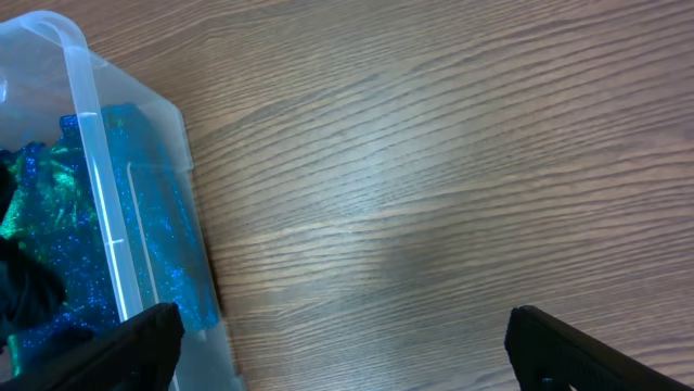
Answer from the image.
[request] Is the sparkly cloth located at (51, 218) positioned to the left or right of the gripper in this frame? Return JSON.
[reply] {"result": "left"}
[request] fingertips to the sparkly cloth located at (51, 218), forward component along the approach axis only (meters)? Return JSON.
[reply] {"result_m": 0.187}
